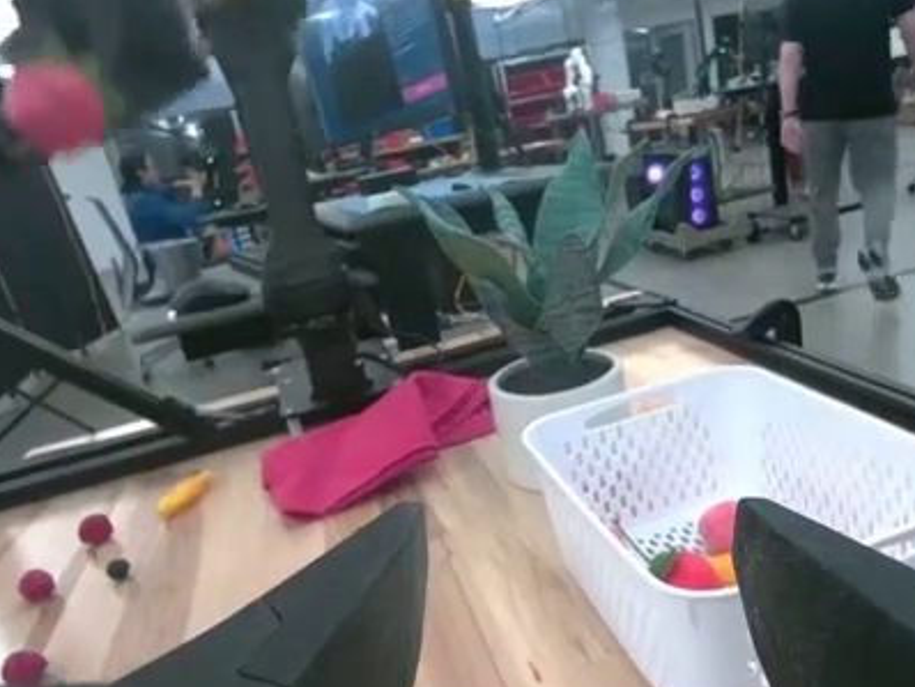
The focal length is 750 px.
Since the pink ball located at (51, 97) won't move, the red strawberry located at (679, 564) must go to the left in the image to meet it.
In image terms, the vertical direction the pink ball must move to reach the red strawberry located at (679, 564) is down.
